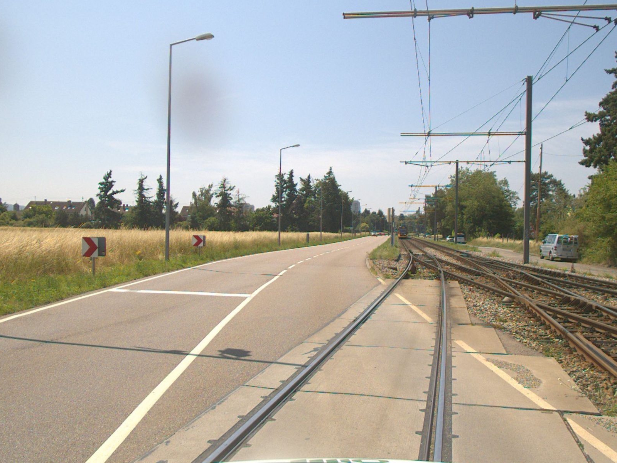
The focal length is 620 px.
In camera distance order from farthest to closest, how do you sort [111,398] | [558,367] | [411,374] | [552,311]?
1. [552,311]
2. [558,367]
3. [411,374]
4. [111,398]

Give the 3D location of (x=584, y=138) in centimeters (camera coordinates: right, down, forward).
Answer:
(2769, -893, 6262)

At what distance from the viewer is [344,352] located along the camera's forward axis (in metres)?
8.16

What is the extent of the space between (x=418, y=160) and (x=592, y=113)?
3378 cm

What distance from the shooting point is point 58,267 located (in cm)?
1694

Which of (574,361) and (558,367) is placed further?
(574,361)

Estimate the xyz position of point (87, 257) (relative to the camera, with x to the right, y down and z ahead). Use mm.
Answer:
(-5878, 650, 16563)

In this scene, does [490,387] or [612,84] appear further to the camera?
[612,84]

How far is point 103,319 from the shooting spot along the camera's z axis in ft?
33.9

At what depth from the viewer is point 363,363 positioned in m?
7.58

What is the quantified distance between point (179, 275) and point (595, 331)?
1239cm

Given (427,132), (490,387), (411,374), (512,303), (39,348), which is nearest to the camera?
(490,387)

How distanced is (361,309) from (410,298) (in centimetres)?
252

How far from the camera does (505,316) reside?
484 inches

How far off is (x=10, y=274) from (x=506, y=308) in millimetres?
11009

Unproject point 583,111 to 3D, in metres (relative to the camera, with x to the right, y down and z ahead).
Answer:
(28.47, -11.81, 64.48)

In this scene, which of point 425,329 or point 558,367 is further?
point 425,329

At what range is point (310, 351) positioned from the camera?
8.19 metres

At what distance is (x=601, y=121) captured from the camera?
206 feet

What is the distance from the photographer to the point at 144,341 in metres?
8.61

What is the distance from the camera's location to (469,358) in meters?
7.89

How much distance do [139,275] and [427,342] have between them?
11.8 metres

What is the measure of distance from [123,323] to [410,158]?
30.4m
